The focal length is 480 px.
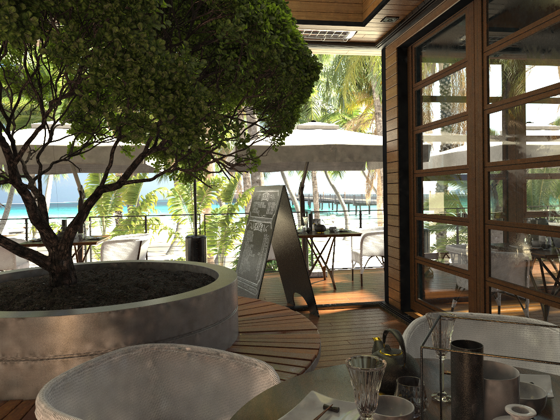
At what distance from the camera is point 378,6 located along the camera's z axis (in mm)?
4408

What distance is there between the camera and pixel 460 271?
13.9 ft

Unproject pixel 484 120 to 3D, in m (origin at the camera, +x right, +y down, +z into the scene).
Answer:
(1.61, -0.64, 3.83)

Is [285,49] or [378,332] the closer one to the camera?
[285,49]

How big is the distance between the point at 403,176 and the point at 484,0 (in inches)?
76.5

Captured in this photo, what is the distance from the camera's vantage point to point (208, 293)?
231 centimetres

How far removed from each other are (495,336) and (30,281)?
7.83ft

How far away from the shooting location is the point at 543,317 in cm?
322

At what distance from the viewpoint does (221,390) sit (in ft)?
5.47

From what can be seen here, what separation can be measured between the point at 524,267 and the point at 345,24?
2.84 m

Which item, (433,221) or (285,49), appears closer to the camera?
(285,49)

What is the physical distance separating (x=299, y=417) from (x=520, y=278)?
278 cm

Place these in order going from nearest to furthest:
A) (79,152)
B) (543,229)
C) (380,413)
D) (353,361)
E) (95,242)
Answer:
1. (353,361)
2. (380,413)
3. (543,229)
4. (79,152)
5. (95,242)

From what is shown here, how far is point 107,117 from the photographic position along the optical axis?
1577mm

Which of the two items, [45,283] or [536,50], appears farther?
[536,50]

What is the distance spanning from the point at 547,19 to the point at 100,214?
11638 mm

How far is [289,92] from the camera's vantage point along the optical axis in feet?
7.62

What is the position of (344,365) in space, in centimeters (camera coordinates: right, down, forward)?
(21, 54, 159)

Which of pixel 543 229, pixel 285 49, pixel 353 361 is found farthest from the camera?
pixel 543 229

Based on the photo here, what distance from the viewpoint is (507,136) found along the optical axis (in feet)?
11.7

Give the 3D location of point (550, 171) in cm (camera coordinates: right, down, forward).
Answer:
(174, -19, 312)

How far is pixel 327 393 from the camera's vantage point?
137 cm

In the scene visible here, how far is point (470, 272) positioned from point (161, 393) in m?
3.08
